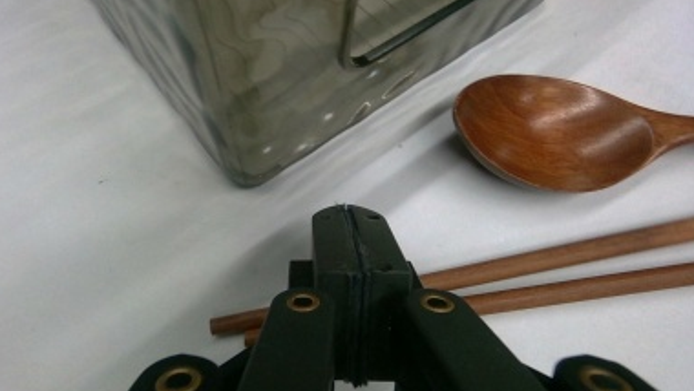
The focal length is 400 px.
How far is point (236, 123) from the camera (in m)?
0.094
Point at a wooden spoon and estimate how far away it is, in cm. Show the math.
Position in the image: (554, 134)
Opposite edges: (455, 109), (652, 159)
Span in pixels = √((652 − 455)² + (159 − 109)²) = 203 px
Actual span ≈ 6.4 cm
Distance from the camera = focal length × actual span ÷ span in pixels = 400 × 6.4 ÷ 203 = 12.6 cm
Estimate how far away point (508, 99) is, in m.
0.121
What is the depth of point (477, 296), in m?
0.114
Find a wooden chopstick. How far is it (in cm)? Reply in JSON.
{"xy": [674, 232], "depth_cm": 12.2}
